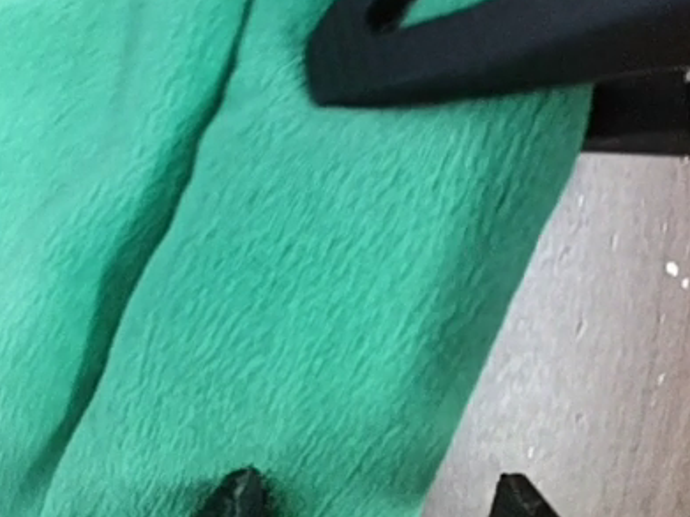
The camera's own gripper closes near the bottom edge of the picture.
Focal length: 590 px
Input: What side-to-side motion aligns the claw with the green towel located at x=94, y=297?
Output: Left by 2.1in
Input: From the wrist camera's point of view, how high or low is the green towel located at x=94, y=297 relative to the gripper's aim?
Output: Up by 1.1in
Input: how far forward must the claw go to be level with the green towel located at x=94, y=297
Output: About 0.9in
